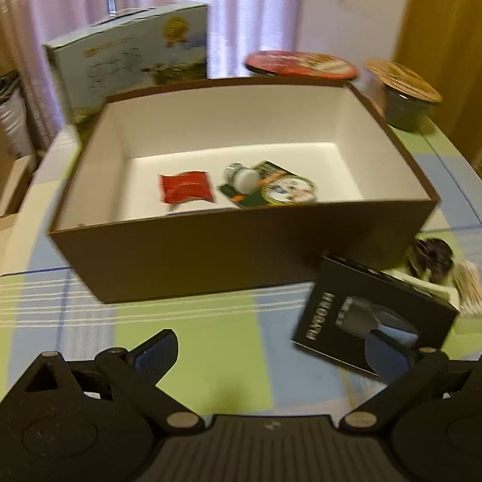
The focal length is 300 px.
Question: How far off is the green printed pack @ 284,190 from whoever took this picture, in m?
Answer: ~0.372 meters

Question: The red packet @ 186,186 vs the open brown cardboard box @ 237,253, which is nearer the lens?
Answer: the open brown cardboard box

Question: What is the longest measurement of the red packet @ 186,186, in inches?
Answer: ~2.6 inches

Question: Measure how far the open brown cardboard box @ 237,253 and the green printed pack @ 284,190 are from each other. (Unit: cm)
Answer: ~14.8 centimeters

